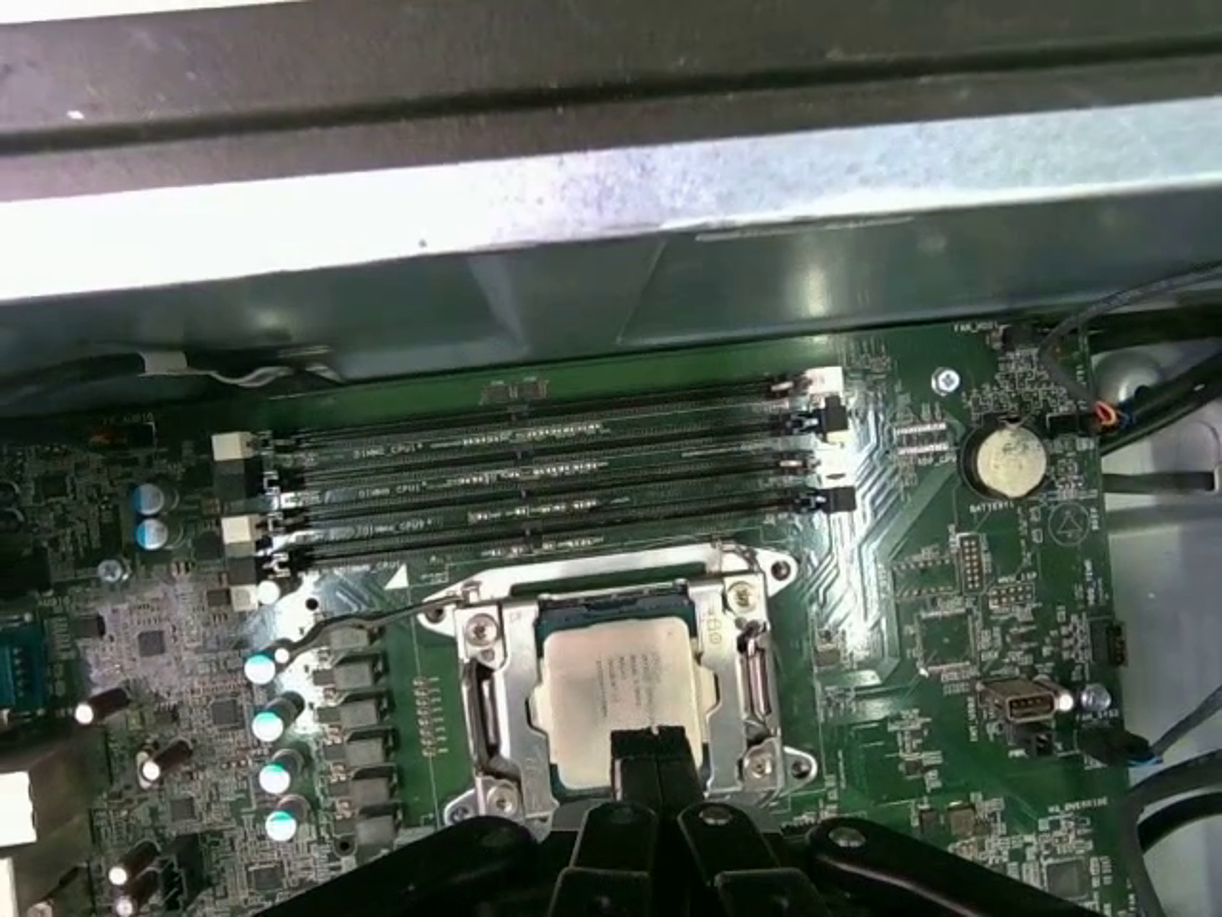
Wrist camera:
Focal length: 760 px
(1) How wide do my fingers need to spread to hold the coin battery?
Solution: Just about 2 centimeters.
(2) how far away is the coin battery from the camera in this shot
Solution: Maybe 21 centimeters.
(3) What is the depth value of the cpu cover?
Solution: Approximately 20 centimeters.
